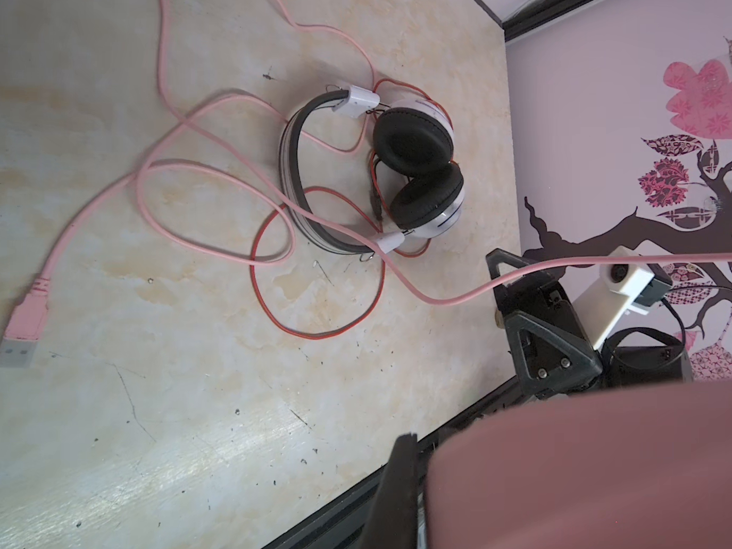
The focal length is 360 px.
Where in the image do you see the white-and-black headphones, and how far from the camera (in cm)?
(417, 143), 40.5 cm

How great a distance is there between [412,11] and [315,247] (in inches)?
15.16

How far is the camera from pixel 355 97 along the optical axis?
0.364 m

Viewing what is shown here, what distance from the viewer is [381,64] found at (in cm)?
47.0

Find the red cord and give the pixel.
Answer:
(319,337)

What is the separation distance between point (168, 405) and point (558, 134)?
816 mm

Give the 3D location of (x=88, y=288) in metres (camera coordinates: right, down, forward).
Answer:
(-0.184, 0.007, 0.278)

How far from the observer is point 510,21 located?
2.521 feet

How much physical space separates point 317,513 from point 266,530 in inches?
2.21

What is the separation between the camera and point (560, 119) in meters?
0.723

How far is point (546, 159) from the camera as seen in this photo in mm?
753

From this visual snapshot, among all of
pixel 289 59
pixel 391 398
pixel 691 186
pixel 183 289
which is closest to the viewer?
pixel 183 289

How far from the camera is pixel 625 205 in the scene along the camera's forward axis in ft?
2.104

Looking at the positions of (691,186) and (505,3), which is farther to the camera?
(505,3)

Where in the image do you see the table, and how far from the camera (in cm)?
[129, 447], 29.2 cm

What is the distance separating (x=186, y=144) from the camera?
12.50 inches

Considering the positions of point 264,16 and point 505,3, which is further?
point 505,3

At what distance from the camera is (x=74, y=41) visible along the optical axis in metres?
0.273

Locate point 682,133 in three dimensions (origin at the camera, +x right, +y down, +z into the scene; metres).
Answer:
(0.587, -0.243, 0.562)

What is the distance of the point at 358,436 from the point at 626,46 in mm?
821
